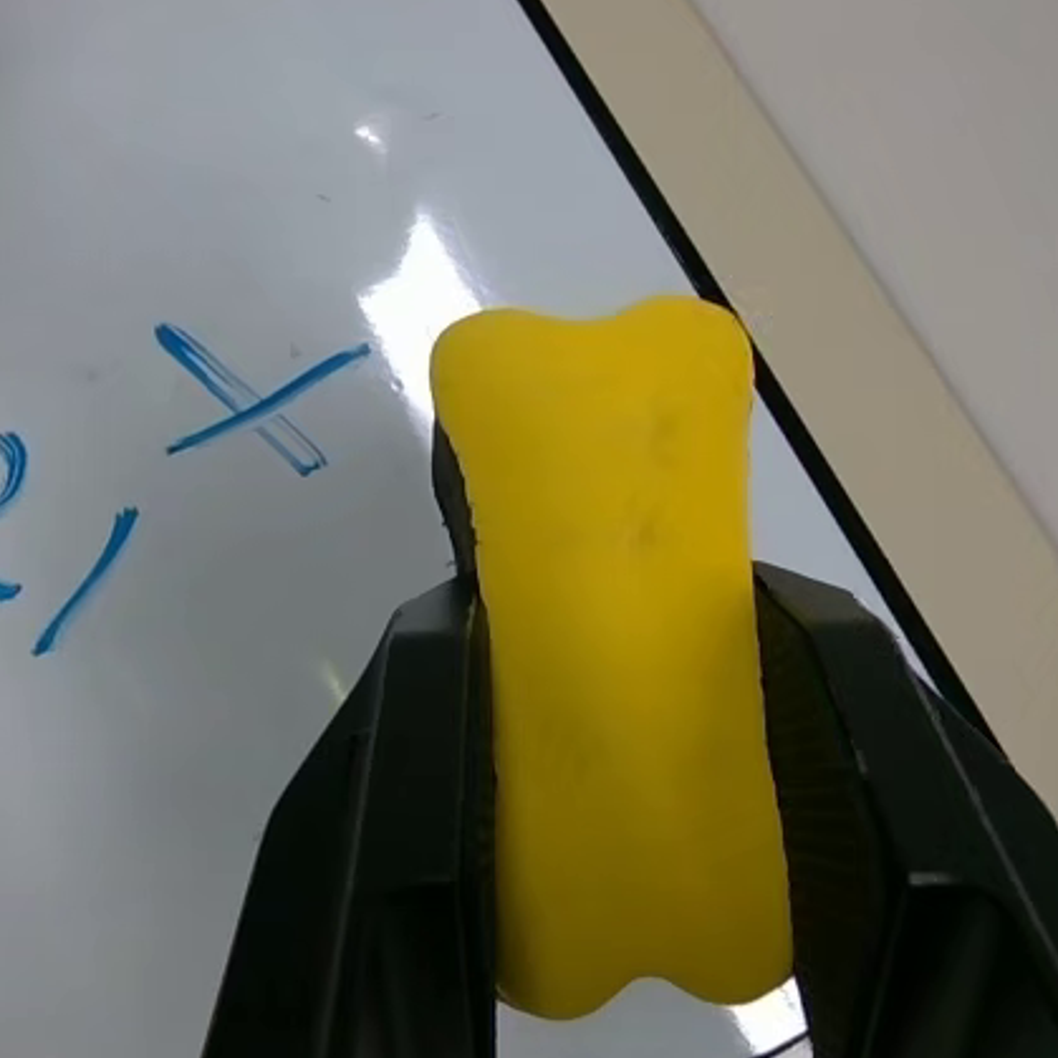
Q: How long would the small yellow block eraser at pixel x=612, y=672 be if I held it up to a ruler in centimetres?
A: 5.8 centimeters
Q: What would you say the width of the small yellow block eraser at pixel x=612, y=672 is in centimetres?
A: 2.4 centimeters
Q: What's the camera's distance to the small yellow block eraser at pixel x=612, y=672 in centimetres?
A: 8.5 centimeters
